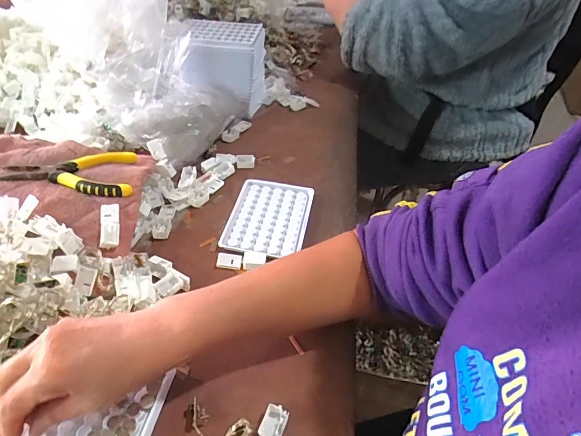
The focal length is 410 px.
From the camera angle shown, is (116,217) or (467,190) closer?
(467,190)

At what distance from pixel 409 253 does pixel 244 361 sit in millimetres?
179

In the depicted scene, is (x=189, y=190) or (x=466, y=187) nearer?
(x=466, y=187)

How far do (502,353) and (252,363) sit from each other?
0.695ft

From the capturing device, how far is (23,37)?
0.735 m

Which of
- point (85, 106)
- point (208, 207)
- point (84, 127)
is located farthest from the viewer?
point (85, 106)

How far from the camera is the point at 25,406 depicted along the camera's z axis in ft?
0.856

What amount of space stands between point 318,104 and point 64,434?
2.043ft

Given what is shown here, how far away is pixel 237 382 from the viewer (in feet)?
1.188

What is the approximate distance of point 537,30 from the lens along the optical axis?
30.96 inches

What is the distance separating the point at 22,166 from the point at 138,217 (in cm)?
15.8

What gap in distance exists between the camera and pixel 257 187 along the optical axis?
55.4cm

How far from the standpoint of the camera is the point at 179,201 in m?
0.524

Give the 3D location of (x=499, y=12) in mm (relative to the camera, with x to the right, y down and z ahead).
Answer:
(355, -351, 725)

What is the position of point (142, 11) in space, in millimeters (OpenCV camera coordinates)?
(-260, -362, 703)

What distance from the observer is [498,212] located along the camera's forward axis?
0.261 metres

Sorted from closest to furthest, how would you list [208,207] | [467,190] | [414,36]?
[467,190] < [208,207] < [414,36]

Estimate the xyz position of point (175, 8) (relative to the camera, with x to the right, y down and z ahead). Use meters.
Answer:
(-0.243, -0.440, 0.847)

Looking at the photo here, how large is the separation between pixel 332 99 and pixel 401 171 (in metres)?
0.291

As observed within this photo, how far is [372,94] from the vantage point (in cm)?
103.1

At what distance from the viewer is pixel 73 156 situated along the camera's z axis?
1.702 feet

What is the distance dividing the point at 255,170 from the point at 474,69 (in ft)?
1.732
